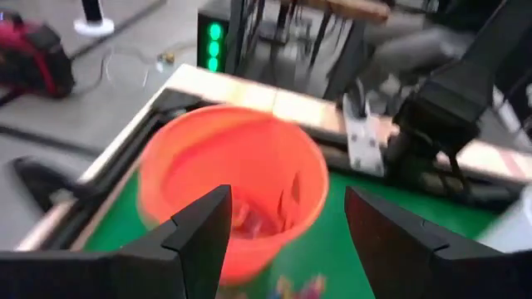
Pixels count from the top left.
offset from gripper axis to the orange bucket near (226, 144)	5 cm to the left; 4 cm down
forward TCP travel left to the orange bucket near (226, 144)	18 cm
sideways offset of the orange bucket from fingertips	5 cm to the left
